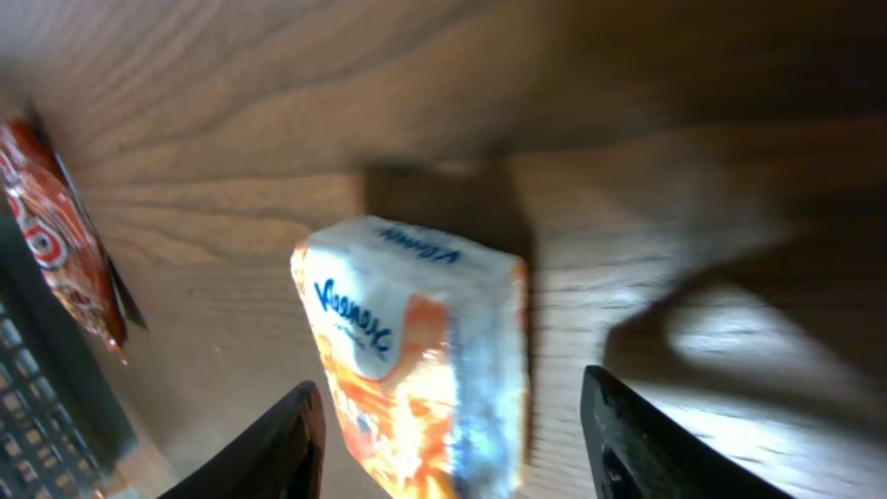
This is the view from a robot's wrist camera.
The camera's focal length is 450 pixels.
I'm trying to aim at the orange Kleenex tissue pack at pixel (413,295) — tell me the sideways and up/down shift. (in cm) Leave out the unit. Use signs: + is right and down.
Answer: -0.5, -2.6
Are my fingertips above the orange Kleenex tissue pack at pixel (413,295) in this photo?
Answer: no
